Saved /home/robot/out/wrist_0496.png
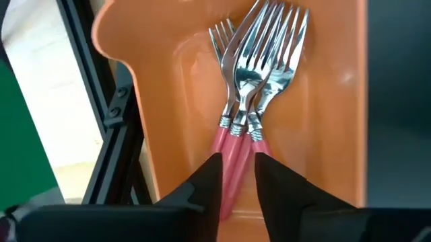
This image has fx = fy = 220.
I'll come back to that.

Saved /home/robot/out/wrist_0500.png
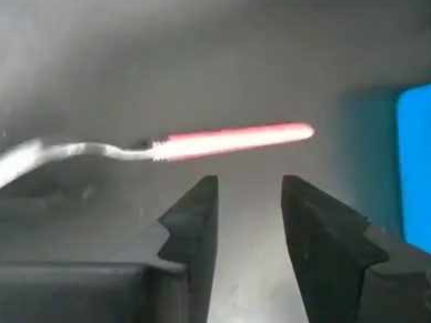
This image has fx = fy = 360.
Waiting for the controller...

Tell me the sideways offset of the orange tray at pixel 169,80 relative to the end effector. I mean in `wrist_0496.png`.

5.4 centimetres left.

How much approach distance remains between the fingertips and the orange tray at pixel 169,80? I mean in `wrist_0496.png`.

10.1 centimetres.

